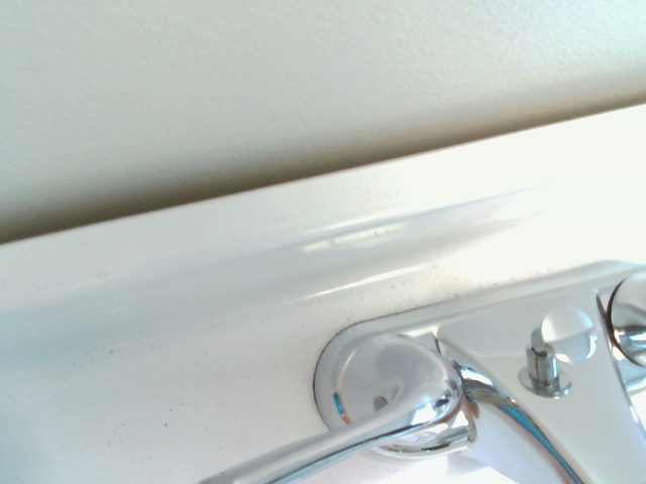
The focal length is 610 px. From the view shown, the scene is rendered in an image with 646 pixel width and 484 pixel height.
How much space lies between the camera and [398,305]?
0.227 meters

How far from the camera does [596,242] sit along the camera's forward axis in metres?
0.245

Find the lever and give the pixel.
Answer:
(404, 407)

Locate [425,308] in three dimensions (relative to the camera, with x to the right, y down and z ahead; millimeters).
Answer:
(38, 27, 228)

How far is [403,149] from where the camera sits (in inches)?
9.76

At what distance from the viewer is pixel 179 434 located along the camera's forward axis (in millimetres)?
208

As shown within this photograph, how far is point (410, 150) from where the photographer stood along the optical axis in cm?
24.9

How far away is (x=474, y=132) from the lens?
254 mm

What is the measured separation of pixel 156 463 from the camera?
0.672ft

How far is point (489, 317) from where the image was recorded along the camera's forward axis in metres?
0.225
